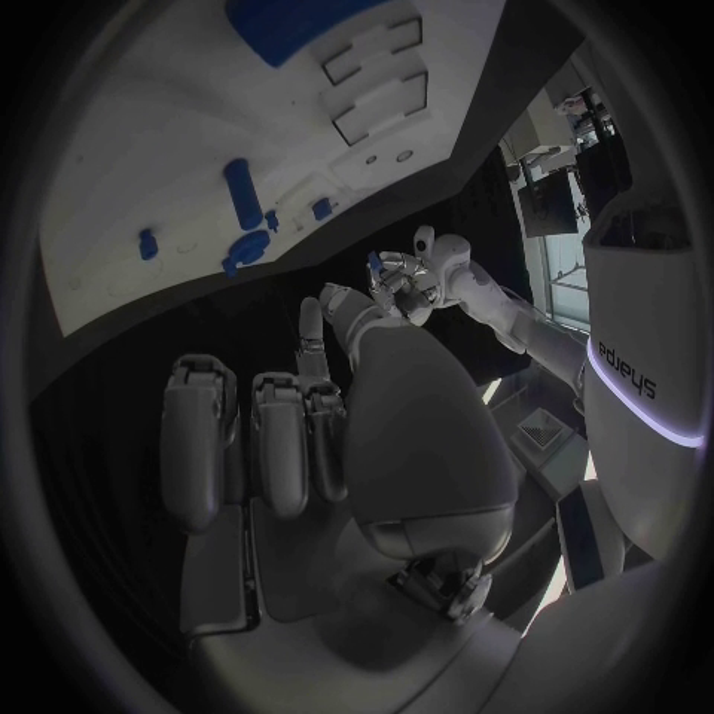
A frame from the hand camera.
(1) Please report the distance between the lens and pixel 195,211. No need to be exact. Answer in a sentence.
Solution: I'd say 11 cm.
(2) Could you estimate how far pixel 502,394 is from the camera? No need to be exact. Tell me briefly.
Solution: Roughly 234 cm.
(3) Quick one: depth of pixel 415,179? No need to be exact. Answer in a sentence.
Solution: The depth is 31 cm.
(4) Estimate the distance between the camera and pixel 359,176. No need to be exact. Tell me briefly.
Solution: 22 cm or so.
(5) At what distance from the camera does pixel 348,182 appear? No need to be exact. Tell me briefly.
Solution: Close to 22 cm.
